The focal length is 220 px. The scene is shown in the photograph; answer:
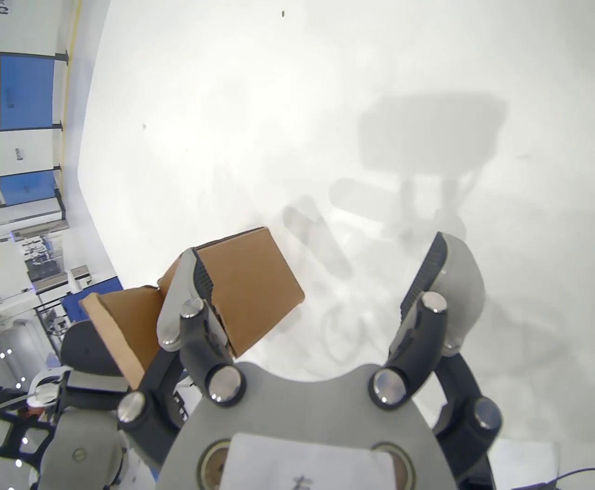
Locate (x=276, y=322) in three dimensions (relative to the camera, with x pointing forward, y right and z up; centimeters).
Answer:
(18.1, -2.4, -6.9)

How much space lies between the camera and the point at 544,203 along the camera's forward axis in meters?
0.103

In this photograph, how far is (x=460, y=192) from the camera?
4.78 inches

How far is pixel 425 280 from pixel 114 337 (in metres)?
0.164

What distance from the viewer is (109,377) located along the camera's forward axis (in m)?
0.144

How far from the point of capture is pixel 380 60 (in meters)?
0.124

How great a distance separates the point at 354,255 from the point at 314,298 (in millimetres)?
62

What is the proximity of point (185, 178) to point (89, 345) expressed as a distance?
0.196m

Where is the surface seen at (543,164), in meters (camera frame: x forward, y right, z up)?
(0.099, 0.110, 0.035)

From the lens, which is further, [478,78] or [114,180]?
[114,180]

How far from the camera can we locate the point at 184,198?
0.284 m

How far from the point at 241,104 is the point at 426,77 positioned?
0.471 ft

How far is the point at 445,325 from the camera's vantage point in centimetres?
7.3

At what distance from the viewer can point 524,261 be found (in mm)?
114

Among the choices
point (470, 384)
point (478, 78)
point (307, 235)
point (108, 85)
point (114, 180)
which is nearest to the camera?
point (470, 384)

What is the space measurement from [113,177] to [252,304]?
1.518 ft

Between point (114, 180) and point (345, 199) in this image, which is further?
point (114, 180)

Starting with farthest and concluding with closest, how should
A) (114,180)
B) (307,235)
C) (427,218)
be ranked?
1. (114,180)
2. (307,235)
3. (427,218)

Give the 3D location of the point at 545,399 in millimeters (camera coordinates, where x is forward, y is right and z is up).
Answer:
(124, 144, -98)

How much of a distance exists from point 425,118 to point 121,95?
1.379 ft

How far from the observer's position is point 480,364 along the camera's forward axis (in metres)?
0.141

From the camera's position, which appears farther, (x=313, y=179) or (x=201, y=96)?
(x=201, y=96)

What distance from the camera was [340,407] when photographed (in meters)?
0.054
